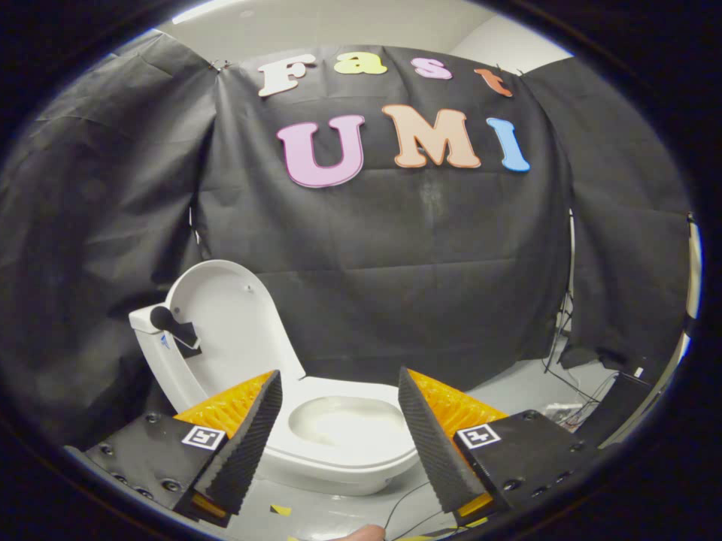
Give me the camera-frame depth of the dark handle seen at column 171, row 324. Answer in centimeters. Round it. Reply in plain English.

The depth is 30 cm.

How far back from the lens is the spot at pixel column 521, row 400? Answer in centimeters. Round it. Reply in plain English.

Somewhere near 72 cm.

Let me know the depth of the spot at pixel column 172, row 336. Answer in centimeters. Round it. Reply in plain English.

About 31 cm from the camera.

